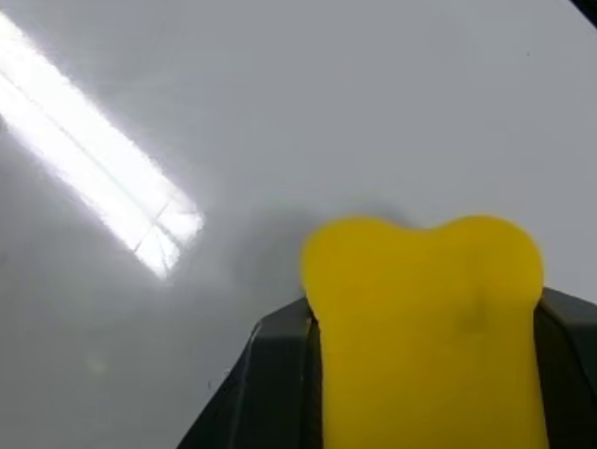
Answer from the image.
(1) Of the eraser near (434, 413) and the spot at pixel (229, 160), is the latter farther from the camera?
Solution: yes
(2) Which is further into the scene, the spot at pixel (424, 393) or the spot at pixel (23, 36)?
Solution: the spot at pixel (23, 36)
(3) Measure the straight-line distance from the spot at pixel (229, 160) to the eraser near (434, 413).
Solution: around 5.9 centimetres
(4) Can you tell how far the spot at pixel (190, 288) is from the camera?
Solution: around 11.1 centimetres
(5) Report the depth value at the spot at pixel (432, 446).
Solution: around 7.5 centimetres
